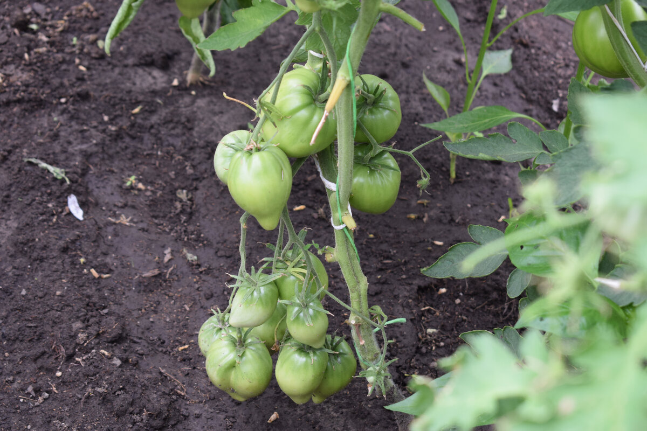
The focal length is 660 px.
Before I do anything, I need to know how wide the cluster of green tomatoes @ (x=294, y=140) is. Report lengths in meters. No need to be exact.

0.17

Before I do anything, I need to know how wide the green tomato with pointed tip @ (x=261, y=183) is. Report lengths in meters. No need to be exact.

0.05

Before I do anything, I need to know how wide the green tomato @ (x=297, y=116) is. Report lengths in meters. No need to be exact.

0.08

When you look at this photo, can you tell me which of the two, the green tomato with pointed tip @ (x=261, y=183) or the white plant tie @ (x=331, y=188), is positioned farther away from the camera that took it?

white plant tie

